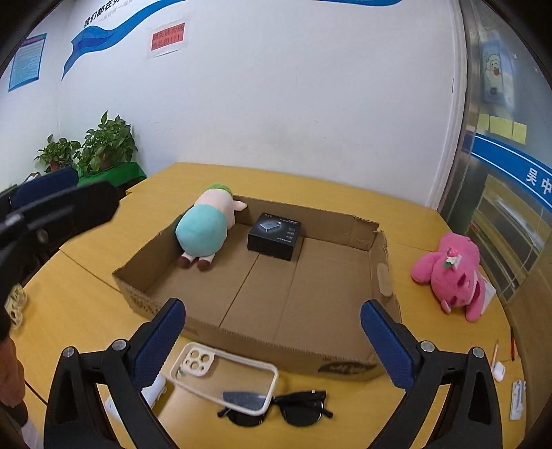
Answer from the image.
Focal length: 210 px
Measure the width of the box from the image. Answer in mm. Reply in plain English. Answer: 101 mm wide.
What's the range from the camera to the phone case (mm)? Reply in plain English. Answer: It's about 245 mm away.
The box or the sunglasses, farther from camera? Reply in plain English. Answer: The more distant is the box.
